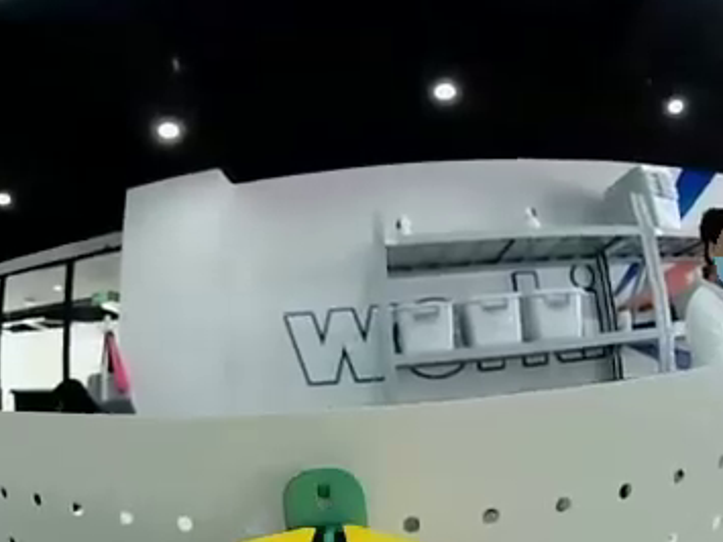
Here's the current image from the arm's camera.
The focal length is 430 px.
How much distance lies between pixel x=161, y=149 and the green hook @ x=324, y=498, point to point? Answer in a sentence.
The distance of pixel x=161, y=149 from the green hook @ x=324, y=498 is about 10.4 ft.

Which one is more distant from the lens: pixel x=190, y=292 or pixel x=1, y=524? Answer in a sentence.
Seen from the camera, of pixel x=190, y=292 and pixel x=1, y=524 the further one is pixel x=190, y=292.

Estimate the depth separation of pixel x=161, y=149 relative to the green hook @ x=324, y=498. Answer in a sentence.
Subtracting the depth of the green hook @ x=324, y=498 from that of pixel x=161, y=149 gives 8.7 ft.

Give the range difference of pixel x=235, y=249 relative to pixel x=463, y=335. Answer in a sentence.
Relative to pixel x=463, y=335, pixel x=235, y=249 is further back by 2.0 ft.

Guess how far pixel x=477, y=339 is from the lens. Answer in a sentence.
Pixel x=477, y=339 is at a depth of 6.5 ft.

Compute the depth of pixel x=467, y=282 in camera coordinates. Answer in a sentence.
The scene depth at pixel x=467, y=282 is 8.6 ft.

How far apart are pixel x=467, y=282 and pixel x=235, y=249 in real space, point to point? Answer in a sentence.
The distance of pixel x=467, y=282 from pixel x=235, y=249 is about 4.9 ft.

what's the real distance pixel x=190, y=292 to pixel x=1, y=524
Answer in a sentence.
As the crow flies, pixel x=190, y=292 to pixel x=1, y=524 is 8.3 ft.

